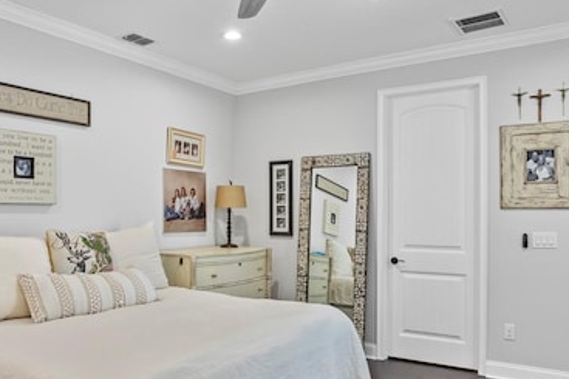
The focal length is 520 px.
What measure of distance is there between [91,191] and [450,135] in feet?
9.29

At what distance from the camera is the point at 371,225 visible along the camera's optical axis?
4.52 metres

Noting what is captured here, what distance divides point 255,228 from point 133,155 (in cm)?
152

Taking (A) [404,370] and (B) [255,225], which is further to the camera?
(B) [255,225]

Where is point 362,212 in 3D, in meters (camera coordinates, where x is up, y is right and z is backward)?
(-0.21, 0.67, -4.52)

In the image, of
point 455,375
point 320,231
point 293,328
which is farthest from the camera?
point 320,231

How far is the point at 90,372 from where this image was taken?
1.74 meters

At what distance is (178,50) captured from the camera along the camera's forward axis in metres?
4.19

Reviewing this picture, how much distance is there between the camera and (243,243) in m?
5.16

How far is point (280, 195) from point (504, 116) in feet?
6.66

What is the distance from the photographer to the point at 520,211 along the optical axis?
3910 mm

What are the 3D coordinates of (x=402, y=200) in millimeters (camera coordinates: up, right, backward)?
(-99, 990, -4450)

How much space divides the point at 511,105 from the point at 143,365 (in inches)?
131

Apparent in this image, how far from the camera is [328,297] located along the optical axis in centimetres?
462

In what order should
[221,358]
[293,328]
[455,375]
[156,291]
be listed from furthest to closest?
[455,375] > [156,291] > [293,328] > [221,358]

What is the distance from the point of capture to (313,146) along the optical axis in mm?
4853

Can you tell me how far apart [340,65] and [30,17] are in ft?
8.24

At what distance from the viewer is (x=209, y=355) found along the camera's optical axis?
2011 millimetres

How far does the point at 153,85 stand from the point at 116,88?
41 cm

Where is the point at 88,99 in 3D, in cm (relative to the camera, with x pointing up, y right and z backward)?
(66, -144, -376)

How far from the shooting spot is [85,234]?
3310 millimetres

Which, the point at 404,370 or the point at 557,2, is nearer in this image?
the point at 557,2

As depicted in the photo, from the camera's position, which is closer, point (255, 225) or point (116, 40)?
point (116, 40)
